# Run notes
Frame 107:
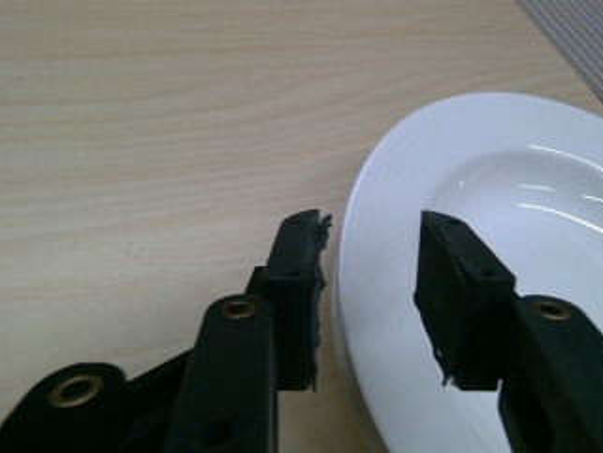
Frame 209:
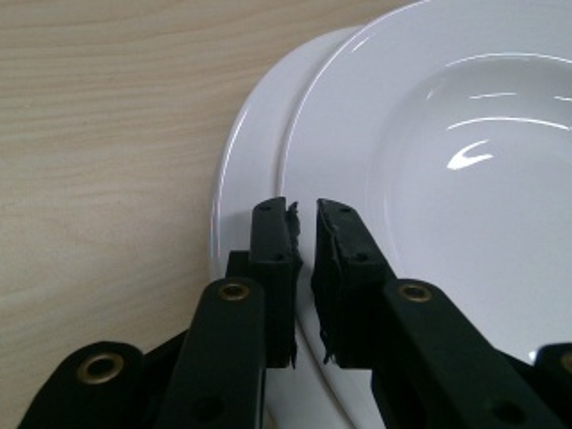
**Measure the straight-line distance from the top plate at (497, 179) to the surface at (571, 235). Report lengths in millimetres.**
About 40mm.

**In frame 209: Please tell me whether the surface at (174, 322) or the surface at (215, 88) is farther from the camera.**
The surface at (215, 88).

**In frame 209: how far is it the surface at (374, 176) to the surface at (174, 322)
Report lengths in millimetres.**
About 89mm.

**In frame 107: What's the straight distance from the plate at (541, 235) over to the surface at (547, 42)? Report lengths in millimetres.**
About 224mm.

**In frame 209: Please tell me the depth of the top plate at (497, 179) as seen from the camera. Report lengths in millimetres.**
About 177mm.

